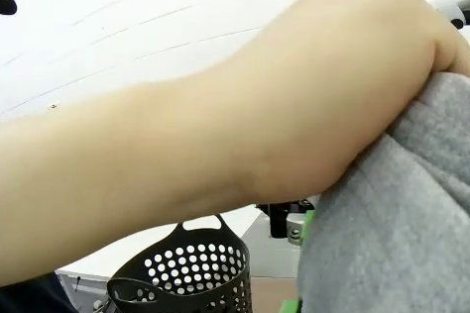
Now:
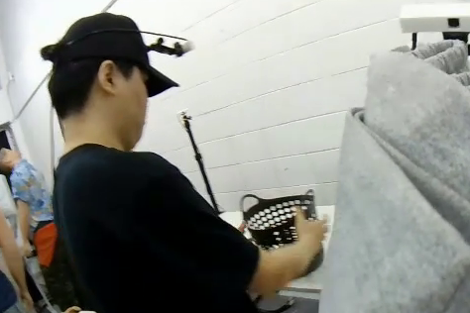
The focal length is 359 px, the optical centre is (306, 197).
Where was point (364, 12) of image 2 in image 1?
[235, 19]
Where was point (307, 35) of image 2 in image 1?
[180, 38]
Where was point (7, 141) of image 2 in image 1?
out of view
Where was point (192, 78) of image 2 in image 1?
[70, 75]
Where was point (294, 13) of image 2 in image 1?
[171, 16]
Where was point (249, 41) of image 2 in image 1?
[125, 40]
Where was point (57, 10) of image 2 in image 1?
out of view
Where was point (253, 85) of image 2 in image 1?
[124, 85]
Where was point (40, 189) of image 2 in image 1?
out of view
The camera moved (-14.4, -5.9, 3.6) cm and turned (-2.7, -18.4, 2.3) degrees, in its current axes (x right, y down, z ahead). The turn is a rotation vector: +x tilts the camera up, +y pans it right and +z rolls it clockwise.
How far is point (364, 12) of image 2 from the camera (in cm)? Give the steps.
In image 1: (235, 19)
Lens distortion: too large to triangulate
Depth ≈ 152.9 cm
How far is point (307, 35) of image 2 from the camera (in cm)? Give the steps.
In image 1: (180, 38)
Lens distortion: too large to triangulate
Depth ≈ 169.6 cm
